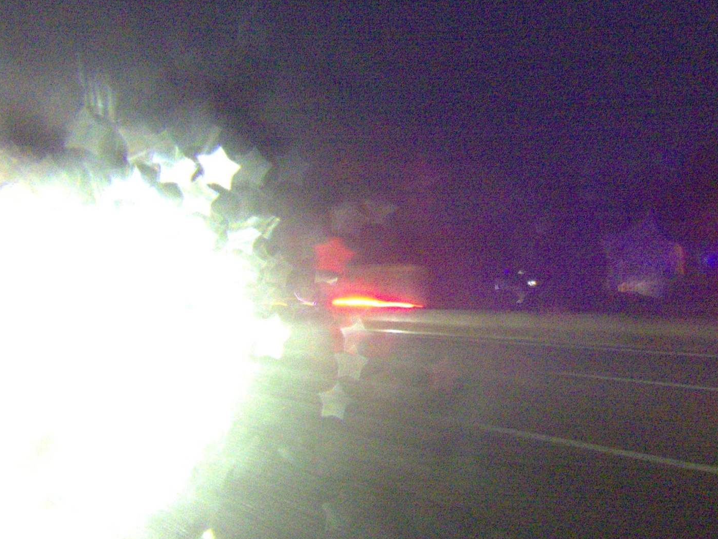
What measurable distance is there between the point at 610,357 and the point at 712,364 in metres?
1.68

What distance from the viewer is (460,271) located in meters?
47.0

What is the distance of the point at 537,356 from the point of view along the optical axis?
33.8 ft

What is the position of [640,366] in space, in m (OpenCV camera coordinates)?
(5.05, 1.69, 8.98)

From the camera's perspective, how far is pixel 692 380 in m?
7.68

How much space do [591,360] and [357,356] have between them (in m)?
4.80

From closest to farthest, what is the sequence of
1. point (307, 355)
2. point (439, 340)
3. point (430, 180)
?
point (430, 180), point (307, 355), point (439, 340)

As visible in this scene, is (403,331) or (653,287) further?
(653,287)

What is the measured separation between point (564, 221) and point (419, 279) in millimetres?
13523

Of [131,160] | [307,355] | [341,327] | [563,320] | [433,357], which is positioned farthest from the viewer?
[341,327]

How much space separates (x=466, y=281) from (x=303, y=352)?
36.5m

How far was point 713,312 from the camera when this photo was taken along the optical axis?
44.0 ft

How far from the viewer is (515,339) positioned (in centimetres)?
1413

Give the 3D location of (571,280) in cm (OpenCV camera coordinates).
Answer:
(1708, 87, 4040)

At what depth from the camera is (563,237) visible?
40.0 meters

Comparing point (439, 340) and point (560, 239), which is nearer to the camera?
point (439, 340)

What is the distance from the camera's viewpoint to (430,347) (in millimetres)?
12586

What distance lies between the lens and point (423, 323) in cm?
1636

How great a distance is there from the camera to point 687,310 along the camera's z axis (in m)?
13.8

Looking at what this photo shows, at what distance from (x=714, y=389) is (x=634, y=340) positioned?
5.33 m

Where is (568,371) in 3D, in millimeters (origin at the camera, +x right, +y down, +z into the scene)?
(3624, 1706, 8653)

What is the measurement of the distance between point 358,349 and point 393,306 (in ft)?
27.7

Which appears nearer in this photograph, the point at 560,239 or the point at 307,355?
the point at 307,355
